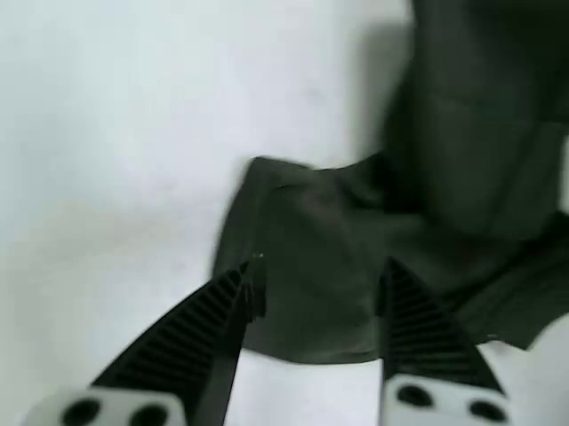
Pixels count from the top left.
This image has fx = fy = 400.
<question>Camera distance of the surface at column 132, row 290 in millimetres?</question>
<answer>249 mm</answer>
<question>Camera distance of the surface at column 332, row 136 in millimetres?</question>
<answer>222 mm</answer>
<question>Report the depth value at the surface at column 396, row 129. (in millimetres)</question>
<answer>213 mm</answer>
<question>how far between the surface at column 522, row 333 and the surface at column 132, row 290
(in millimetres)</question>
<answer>218 mm</answer>
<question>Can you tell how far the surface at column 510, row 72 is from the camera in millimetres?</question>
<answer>179 mm</answer>
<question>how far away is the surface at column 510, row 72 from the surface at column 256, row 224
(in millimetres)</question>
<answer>143 mm</answer>
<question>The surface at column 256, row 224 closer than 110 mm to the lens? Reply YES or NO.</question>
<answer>NO</answer>
